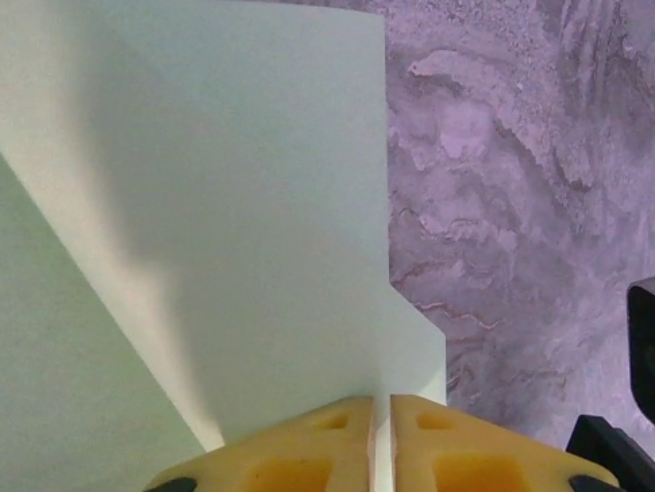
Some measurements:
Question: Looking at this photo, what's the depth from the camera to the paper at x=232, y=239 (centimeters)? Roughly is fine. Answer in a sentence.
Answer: In camera coordinates, the paper at x=232, y=239 has a depth of 9 cm.

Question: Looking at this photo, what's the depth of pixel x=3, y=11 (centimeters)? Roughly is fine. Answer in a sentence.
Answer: In camera coordinates, pixel x=3, y=11 has a depth of 6 cm.

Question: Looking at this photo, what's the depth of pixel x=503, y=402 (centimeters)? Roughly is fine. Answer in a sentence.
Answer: In camera coordinates, pixel x=503, y=402 has a depth of 18 cm.

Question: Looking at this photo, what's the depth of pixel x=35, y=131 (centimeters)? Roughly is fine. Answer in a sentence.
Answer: In camera coordinates, pixel x=35, y=131 has a depth of 7 cm.

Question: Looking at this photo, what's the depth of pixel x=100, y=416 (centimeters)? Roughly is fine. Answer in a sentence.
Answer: In camera coordinates, pixel x=100, y=416 has a depth of 8 cm.

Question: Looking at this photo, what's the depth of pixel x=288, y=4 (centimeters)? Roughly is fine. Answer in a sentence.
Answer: In camera coordinates, pixel x=288, y=4 has a depth of 9 cm.

